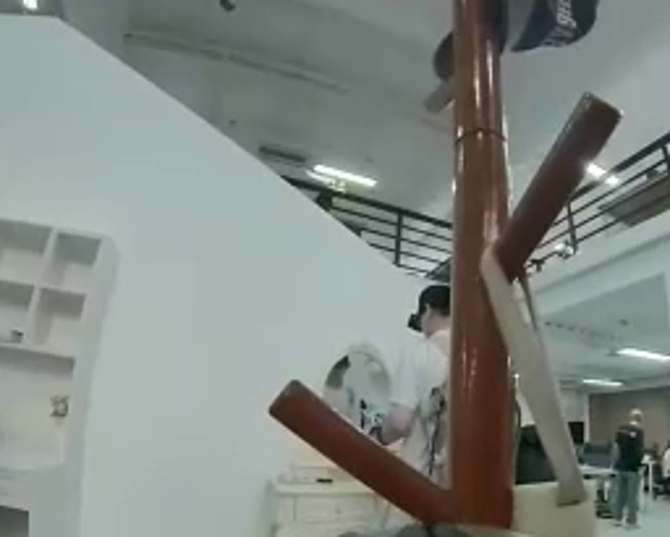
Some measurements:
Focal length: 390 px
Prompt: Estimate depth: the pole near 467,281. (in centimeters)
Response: 17.3 cm.

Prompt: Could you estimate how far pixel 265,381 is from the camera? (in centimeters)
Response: 216.2 cm.

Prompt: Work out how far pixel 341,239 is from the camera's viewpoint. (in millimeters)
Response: 2644 mm.

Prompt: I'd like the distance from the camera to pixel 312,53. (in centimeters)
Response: 485.9 cm.

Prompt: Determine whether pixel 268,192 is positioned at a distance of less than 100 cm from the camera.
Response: No.

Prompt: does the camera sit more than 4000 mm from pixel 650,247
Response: No.

